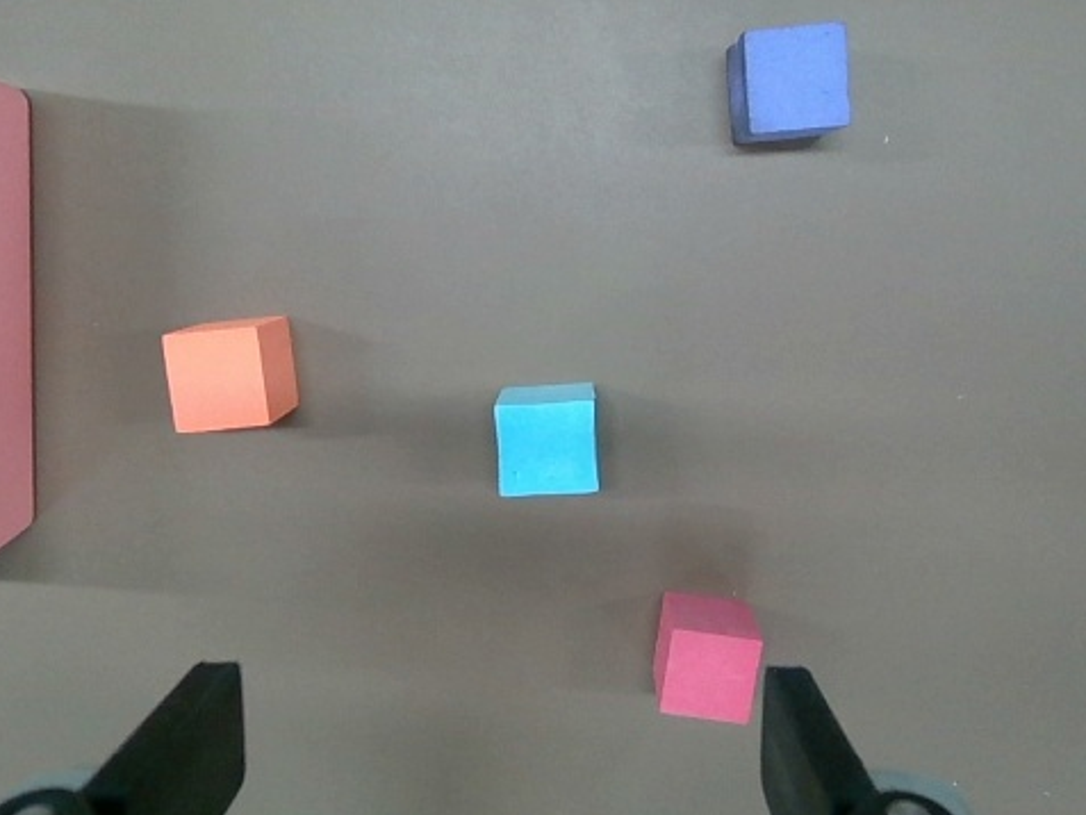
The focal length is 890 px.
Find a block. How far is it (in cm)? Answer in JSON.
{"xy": [228, 367], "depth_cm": 53.9}
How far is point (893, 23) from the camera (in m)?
0.557
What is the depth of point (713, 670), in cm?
56.5
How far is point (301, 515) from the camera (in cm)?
61.6
